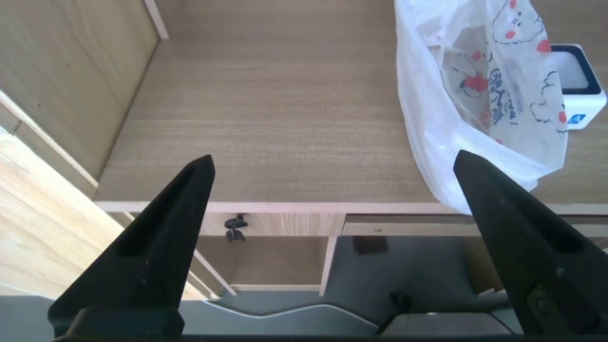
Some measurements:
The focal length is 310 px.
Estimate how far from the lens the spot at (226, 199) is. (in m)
0.385 m
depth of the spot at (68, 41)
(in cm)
35.3 cm
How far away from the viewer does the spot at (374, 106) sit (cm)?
47.4 cm
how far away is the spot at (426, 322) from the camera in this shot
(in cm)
96.5 cm
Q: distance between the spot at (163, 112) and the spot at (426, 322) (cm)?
93.4 cm
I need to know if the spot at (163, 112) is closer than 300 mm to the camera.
no
